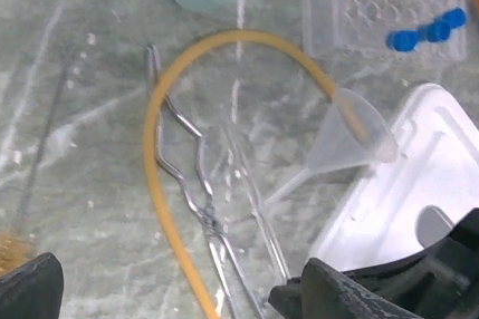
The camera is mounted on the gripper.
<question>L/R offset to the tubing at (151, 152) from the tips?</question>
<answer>left 26 millimeters</answer>
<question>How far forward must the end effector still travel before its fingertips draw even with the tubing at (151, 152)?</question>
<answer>~137 millimeters</answer>
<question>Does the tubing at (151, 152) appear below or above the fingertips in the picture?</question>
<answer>above</answer>
